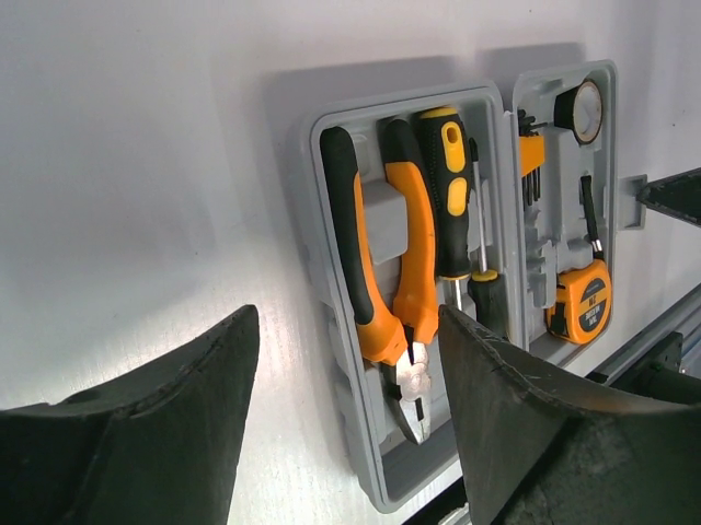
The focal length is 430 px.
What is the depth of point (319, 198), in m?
0.17
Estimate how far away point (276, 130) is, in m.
0.17
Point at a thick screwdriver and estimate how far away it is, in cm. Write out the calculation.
Position in the image: (441, 131)
Edges: (438, 108), (460, 279)
Span in pixels = sqrt((460 - 438)**2 + (279 - 108)**2) = 172 px
True span ~ 8.4 cm
Distance = focal length * true span / span in pixels = 430 * 8.4 / 172 = 21.0 cm
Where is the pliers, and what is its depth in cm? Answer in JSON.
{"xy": [395, 338], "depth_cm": 19.5}
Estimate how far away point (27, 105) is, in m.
0.12
